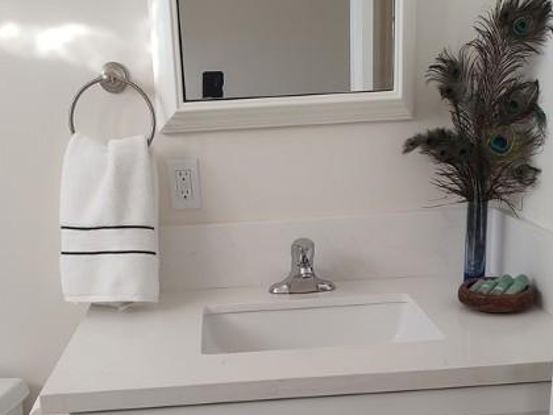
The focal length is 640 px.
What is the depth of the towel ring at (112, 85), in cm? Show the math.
Edges: (68, 112), (155, 111)
True span ≈ 18.3 cm
Apparent span = √((155 − 68)² + (112 − 111)²) = 87 px
Depth = focal length × true span ÷ apparent span = 640 × 18.3 ÷ 87 = 134.6 cm
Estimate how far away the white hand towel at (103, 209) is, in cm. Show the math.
Edges: (111, 139), (111, 305)
True span ≈ 33.6 cm
Apparent span = 305 − 139 = 166 px
Depth = focal length × true span ÷ apparent span = 640 × 33.6 ÷ 166 = 129.5 cm
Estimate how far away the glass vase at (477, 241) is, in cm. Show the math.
Edges: (477, 201), (474, 280)
True span ≈ 16.3 cm
Apparent span = √((477 − 474)² + (280 − 201)²) = 79 px
Depth = focal length × true span ÷ apparent span = 640 × 16.3 ÷ 79 = 132.1 cm
